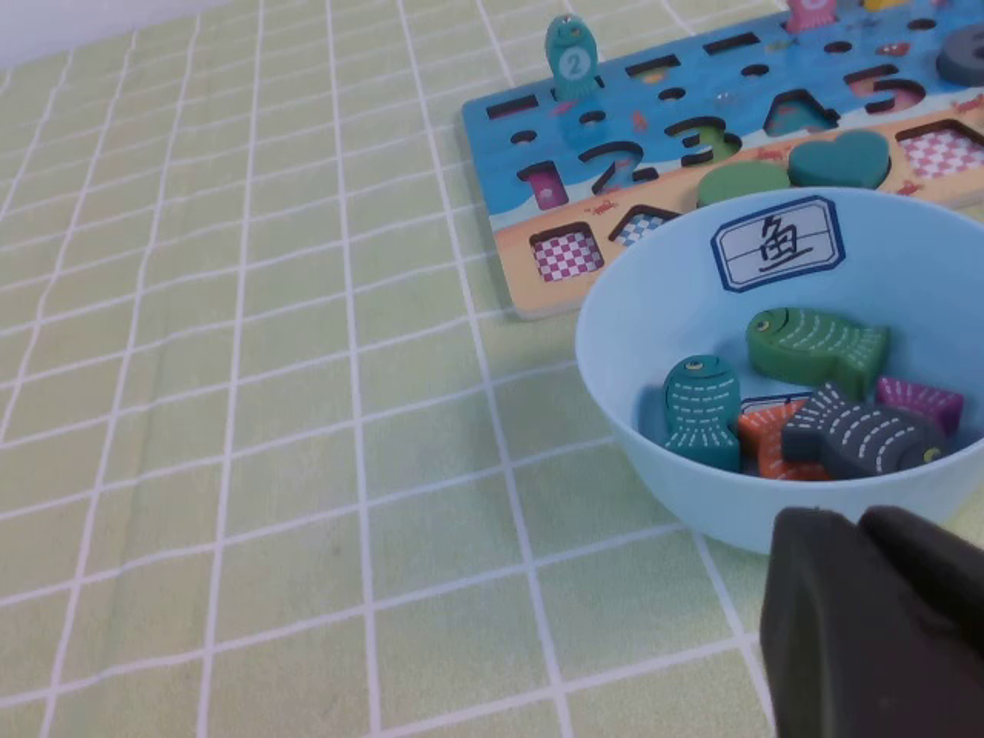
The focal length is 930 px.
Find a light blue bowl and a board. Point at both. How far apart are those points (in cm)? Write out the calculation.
Light blue bowl: at (657, 308), depth ≈ 30.1 cm
Board: at (581, 176), depth ≈ 40.8 cm
Difference across the image ≈ 6.7 cm
Depth difference = 40.8 - 30.1 = 10.7 cm
Distance = sqrt(difference across the image^2 + depth difference^2) = sqrt(6.7^2 + 10.7^2) = 12.6 cm
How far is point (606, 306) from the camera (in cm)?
28.3
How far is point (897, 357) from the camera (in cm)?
28.2
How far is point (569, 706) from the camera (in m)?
0.23
